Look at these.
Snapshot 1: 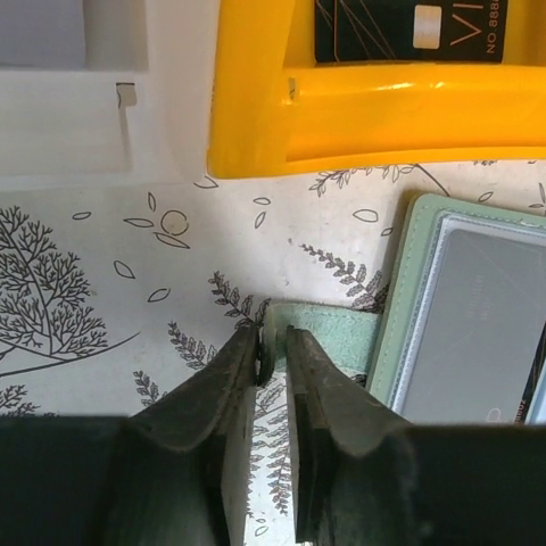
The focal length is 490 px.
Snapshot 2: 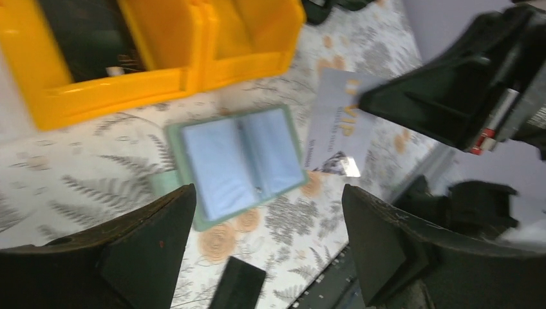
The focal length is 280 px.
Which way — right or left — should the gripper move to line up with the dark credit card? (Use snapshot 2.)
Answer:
left
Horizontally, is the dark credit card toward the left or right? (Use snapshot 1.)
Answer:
right
